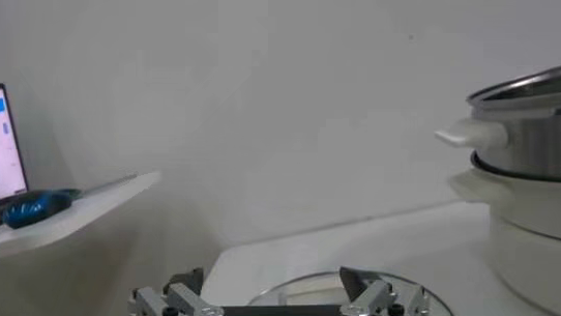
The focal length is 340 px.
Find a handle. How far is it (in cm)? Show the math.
Position in the image: (477, 134)
Endpoints: (441, 130), (507, 137)
Apparent size = sqrt((507 - 441)^2 + (137 - 130)^2) = 66 px
Real size: about 6.6 cm
Distance from the camera = focal length * real size / apparent size = 340 * 6.6 / 66 = 34.0 cm
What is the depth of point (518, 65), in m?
0.593
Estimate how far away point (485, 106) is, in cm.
33.2
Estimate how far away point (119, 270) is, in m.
0.838
